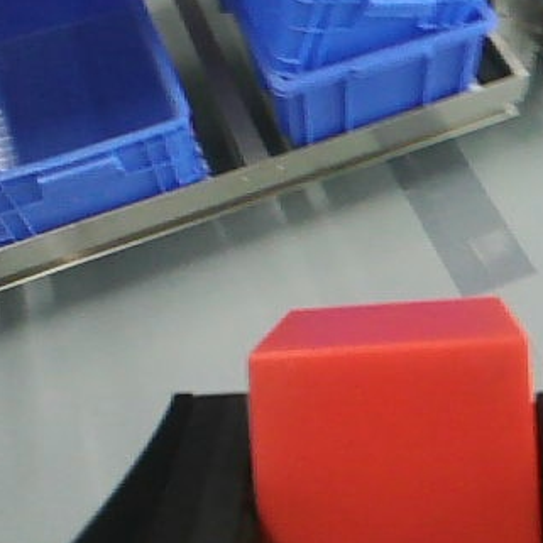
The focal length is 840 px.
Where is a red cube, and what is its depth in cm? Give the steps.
Position in the image: (393, 410)
Edge pixels: (254, 472), (537, 454)
Apparent size = sqrt((537 - 254)^2 + (472 - 454)^2) = 284 px
Physical size ≈ 3.7 cm
Distance from the camera = focal length * physical size / apparent size = 840 * 3.7 / 284 = 10.9 cm
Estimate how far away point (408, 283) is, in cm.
133.4
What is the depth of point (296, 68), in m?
1.151
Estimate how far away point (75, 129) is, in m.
1.321
